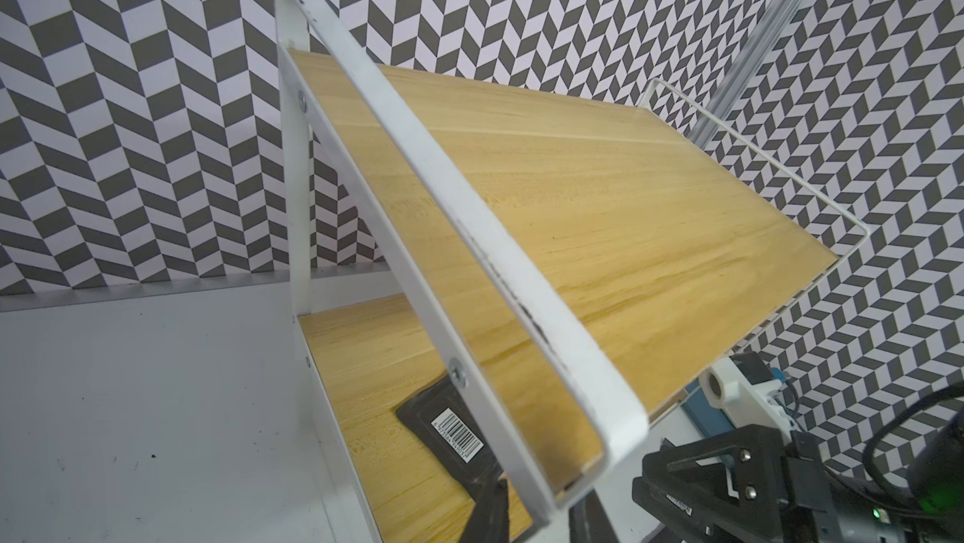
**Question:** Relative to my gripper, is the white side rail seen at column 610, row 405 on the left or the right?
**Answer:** right

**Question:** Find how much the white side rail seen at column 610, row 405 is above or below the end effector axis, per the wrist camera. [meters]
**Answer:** 0.036 m up

